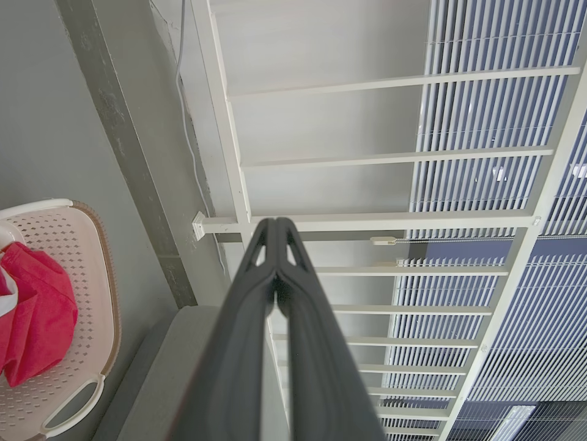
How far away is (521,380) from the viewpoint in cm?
148.1

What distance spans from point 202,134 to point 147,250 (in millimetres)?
459

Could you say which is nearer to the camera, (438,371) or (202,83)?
(202,83)

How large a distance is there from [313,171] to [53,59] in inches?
31.05

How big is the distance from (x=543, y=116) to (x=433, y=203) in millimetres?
352

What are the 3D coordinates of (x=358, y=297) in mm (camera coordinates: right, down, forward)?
(275, 326, 1317)

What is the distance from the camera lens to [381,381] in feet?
4.66

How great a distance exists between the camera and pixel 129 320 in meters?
0.72

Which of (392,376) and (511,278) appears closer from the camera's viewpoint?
(511,278)

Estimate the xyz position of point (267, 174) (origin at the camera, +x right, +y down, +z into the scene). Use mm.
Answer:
(-96, -172, 1097)

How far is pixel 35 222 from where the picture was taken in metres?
0.43

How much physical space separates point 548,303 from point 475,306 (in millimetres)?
330

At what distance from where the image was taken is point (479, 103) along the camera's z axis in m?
0.81

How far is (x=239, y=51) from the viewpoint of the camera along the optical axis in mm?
883

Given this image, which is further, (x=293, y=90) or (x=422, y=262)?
(x=422, y=262)

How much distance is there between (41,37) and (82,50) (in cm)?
7.8

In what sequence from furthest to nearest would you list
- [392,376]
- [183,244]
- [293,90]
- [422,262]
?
[392,376], [422,262], [183,244], [293,90]

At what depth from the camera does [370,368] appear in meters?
1.34

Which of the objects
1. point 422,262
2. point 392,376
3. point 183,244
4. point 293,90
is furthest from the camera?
point 392,376

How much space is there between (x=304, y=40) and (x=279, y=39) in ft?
0.25

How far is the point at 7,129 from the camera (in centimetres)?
41.6

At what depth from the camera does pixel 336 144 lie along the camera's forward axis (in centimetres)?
104.7

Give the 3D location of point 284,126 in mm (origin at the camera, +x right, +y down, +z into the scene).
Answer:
(-33, -323, 1017)
